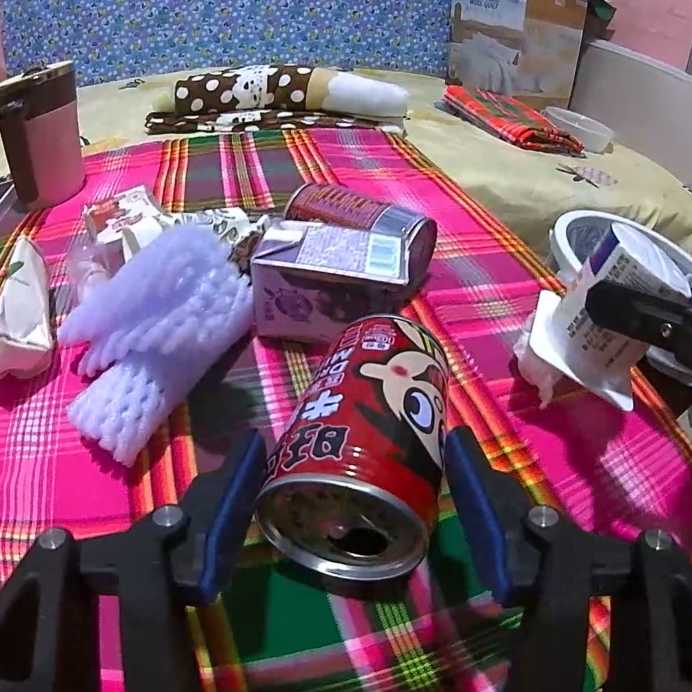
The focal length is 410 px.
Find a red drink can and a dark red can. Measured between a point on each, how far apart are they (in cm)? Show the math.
Red drink can: at (360, 438), depth ≈ 9.9 cm
Dark red can: at (360, 217), depth ≈ 22.5 cm
Difference across the image ≈ 8.9 cm
Depth difference = 22.5 − 9.9 = 12.6 cm
Straight-line distance = √(difference across the image² + depth difference²) = √(8.9² + 12.6²) = 15.4 cm
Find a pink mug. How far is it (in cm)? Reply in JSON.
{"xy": [42, 136], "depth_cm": 25.4}
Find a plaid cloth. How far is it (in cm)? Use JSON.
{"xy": [494, 284], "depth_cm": 27.2}
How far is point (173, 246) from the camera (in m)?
0.14
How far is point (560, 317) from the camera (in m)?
0.16
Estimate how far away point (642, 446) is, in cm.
17.9
